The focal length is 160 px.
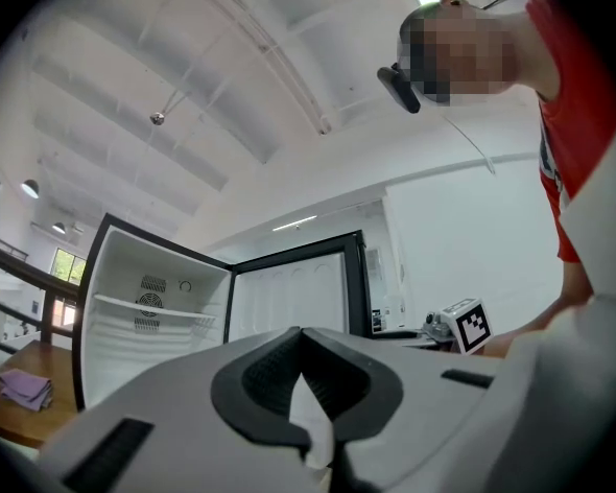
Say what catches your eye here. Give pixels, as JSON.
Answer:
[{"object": "open door", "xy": [293, 295]}]

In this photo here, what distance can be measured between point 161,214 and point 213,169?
8.623ft

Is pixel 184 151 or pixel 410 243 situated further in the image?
pixel 184 151

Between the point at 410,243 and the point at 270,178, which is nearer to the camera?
the point at 410,243

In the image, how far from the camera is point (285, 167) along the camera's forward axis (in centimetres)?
226.5

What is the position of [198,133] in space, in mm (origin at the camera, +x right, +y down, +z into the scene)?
(-1911, -2046, 2110)

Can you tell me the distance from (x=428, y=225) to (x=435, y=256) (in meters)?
0.259

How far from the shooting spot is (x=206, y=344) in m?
0.449

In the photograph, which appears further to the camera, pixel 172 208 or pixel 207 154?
pixel 172 208

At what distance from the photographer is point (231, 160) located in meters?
2.775

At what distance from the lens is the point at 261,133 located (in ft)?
7.508

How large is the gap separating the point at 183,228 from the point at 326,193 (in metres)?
4.725

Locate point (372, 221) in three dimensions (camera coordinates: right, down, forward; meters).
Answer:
(1.478, -0.570, 3.492)

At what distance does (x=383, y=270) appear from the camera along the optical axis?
9.859 feet

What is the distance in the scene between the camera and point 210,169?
2.919 m

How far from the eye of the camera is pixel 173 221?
403.4 centimetres

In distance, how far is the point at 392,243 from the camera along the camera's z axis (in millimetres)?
2878

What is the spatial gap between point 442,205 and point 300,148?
2.083 meters
